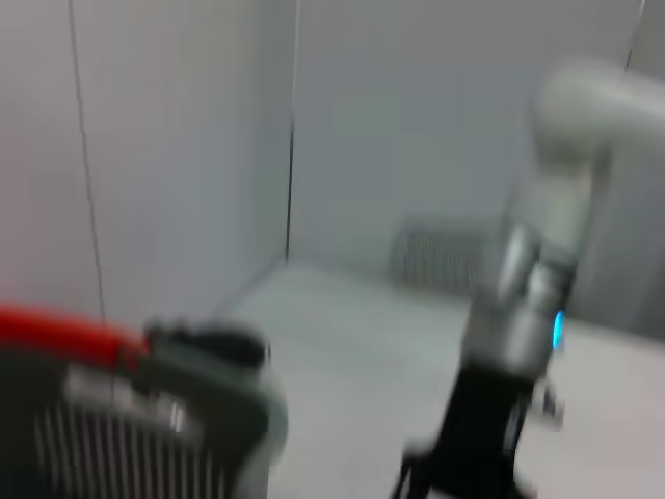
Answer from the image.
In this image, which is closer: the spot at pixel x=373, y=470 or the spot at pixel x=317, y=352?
Between the spot at pixel x=317, y=352 and the spot at pixel x=373, y=470, the nearer to the camera turns out to be the spot at pixel x=373, y=470.

